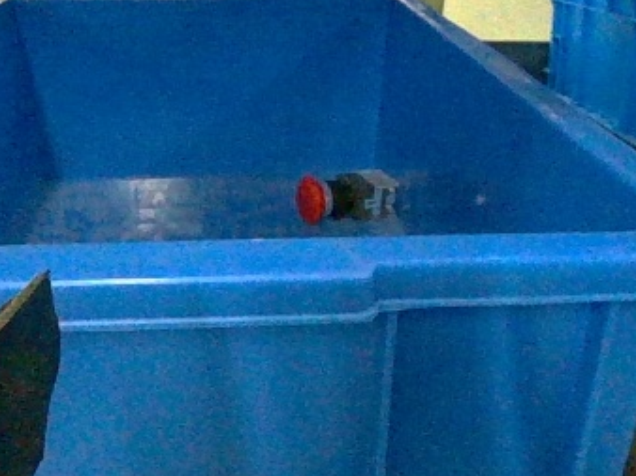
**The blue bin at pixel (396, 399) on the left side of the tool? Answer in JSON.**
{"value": false}

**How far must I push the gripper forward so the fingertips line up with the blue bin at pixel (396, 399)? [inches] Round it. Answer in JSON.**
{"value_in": 3}

